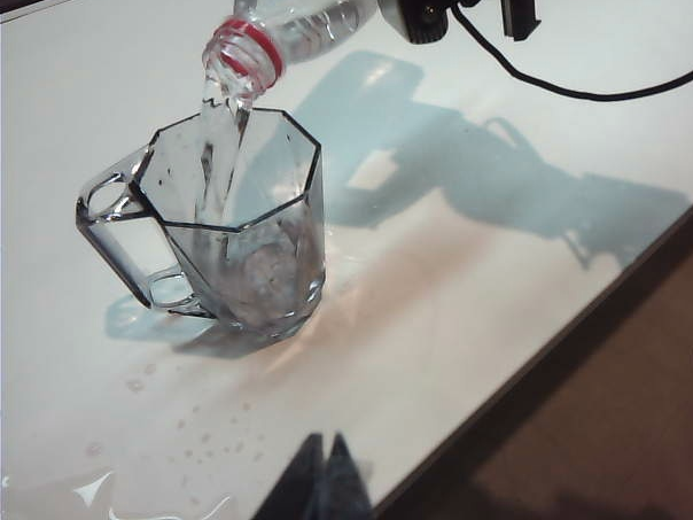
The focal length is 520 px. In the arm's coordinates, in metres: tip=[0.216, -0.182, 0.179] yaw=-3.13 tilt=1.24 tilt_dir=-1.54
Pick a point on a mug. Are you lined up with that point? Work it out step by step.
Mug: pixel (231, 233)
Where the gripper would land if it went straight down: below the image
Offset right in the image ≈ -0.055 m
Offset up in the image ≈ 0.112 m
Image right, in the arm's axes = (cos(yaw), sin(yaw)) = (cos(-3.13), sin(-3.13)) = (-1.000, -0.012)
Image up, in the arm's axes = (-sin(yaw), cos(yaw)) = (0.012, -1.000)
Move = offset right · image right + offset up · image up = -0.055 · (-1.000, -0.012) + 0.112 · (0.012, -1.000) = (0.056, -0.111) m
New position = tip + move = (0.216, -0.182) + (0.056, -0.111) = (0.272, -0.293) m
Length of the move = √(0.056² + (-0.111)²) = 0.124 m
Lined up (within 0.02 m)? 0.124 ≥ 0.02, so no
